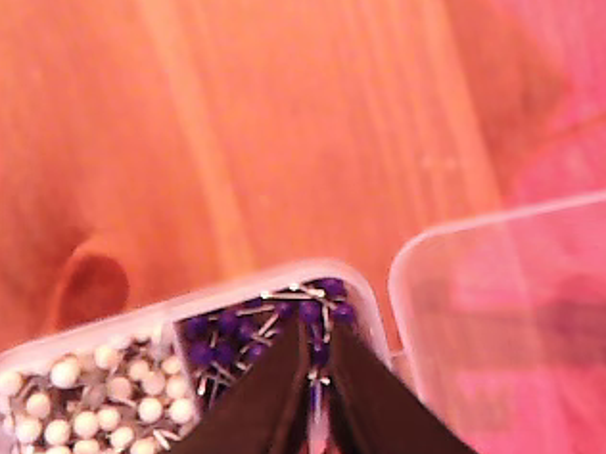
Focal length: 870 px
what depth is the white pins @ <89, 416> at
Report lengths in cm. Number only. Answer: 14.1
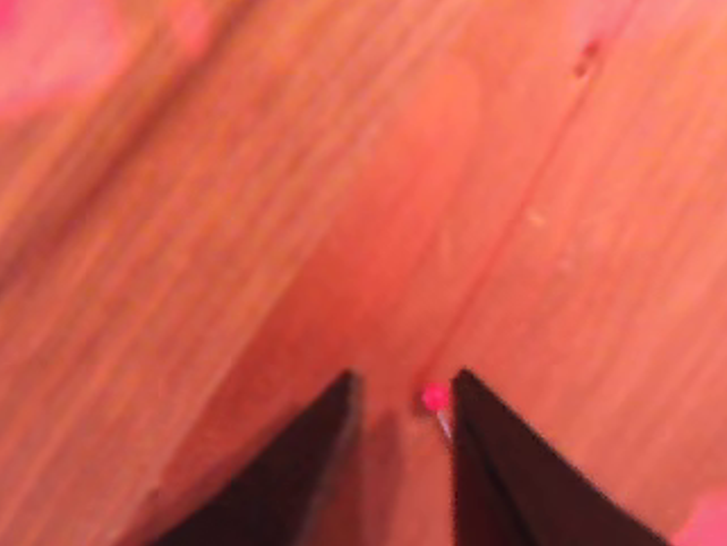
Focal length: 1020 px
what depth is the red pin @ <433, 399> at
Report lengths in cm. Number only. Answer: 14.5
